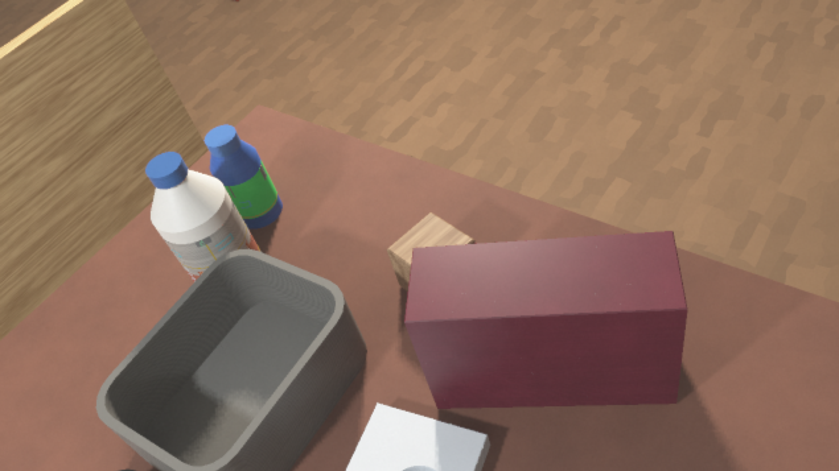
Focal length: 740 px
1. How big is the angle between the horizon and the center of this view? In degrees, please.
47 degrees
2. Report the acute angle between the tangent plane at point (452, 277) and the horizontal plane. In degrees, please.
0 degrees
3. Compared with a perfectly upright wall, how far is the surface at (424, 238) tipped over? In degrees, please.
90 degrees
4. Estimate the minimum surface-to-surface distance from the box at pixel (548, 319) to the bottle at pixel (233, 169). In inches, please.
9.2in
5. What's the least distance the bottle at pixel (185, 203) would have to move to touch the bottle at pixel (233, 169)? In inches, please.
1.1in
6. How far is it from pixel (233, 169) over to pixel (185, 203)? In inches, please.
3.7in
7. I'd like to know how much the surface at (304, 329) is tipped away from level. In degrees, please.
0 degrees
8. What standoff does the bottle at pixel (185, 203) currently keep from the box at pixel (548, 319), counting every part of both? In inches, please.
7.4in
